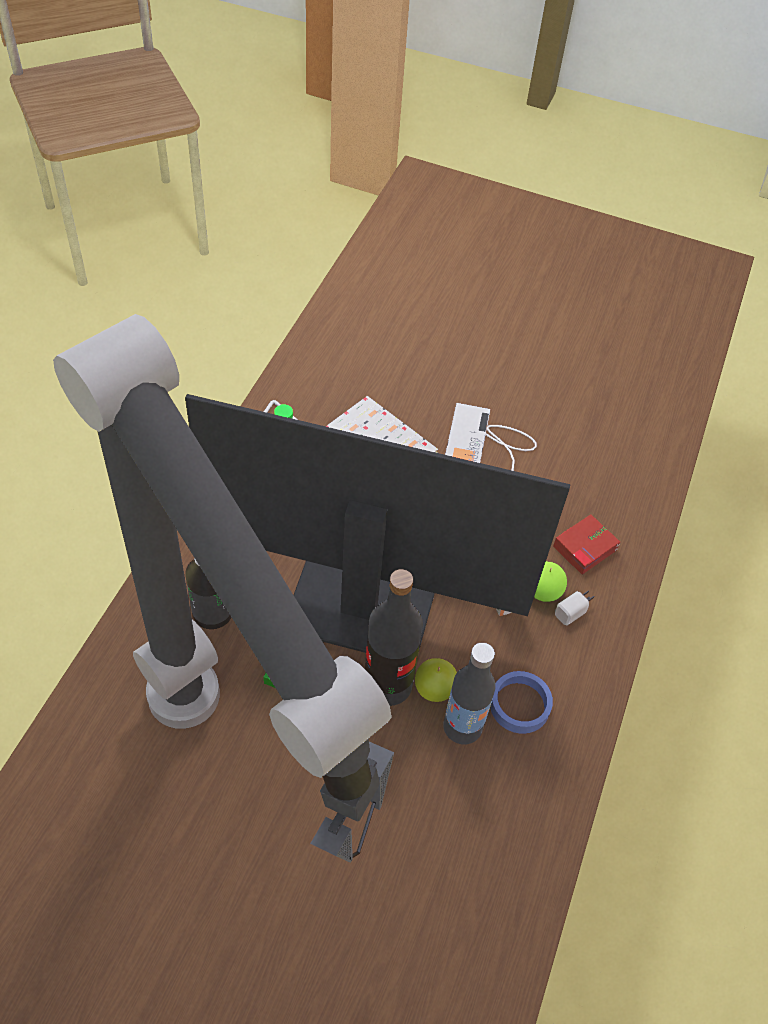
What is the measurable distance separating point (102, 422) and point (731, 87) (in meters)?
3.383

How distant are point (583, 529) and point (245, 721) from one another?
0.653 m

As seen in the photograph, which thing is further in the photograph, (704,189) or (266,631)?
(704,189)

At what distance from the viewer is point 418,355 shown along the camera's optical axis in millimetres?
2050

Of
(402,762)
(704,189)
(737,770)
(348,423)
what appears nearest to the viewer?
(402,762)

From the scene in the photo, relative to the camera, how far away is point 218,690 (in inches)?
62.13

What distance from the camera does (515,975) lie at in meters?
1.388

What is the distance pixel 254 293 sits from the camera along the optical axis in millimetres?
3160

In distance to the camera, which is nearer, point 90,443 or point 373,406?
point 373,406

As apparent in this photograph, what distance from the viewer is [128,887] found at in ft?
4.678

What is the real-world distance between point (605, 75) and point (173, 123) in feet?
5.737

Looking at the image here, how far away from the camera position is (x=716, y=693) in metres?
2.453

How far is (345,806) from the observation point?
112.6cm

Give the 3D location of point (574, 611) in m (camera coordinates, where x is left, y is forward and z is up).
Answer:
(-0.305, 1.684, -0.159)

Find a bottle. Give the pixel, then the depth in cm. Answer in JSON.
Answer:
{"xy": [394, 640], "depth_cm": 145.1}

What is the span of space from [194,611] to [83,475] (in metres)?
1.209

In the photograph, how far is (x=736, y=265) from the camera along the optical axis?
7.426 feet

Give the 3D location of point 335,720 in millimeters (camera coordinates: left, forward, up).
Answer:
(46, 993, -197)
